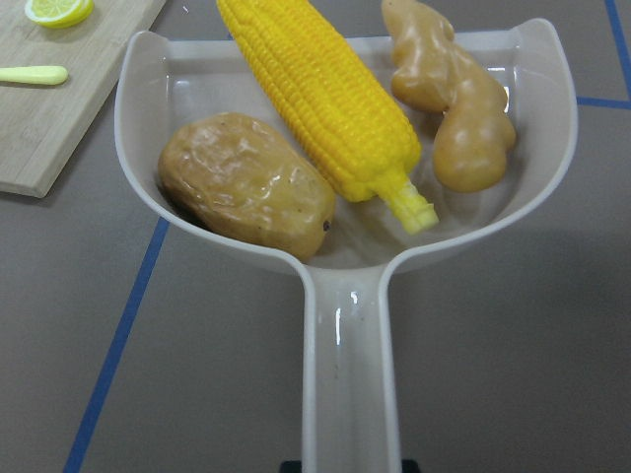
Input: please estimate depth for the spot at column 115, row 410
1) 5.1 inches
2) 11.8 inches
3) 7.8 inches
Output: 2
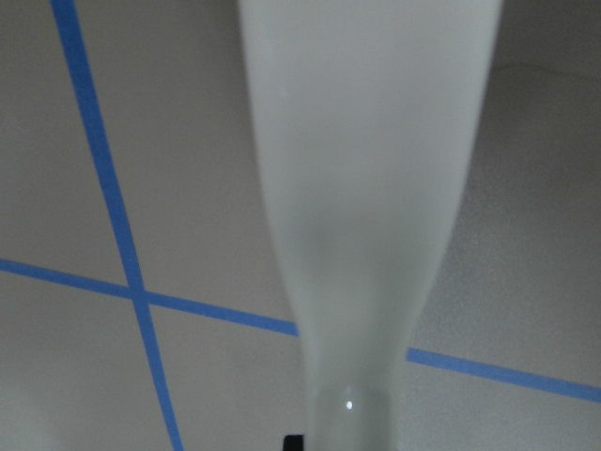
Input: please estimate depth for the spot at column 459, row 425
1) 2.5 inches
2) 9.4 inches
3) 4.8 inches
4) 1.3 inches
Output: 2
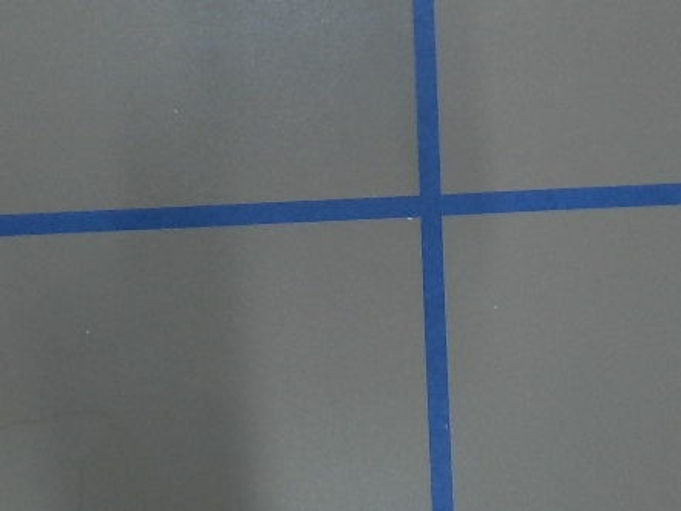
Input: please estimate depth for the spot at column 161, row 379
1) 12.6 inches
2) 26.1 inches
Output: 1
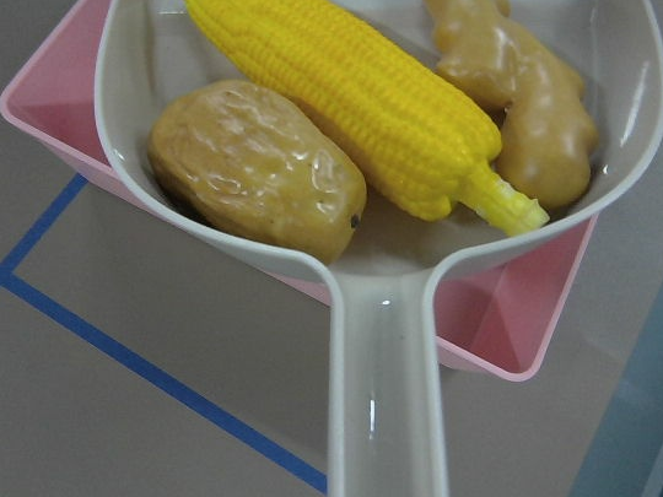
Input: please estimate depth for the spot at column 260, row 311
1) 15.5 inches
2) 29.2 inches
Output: 1
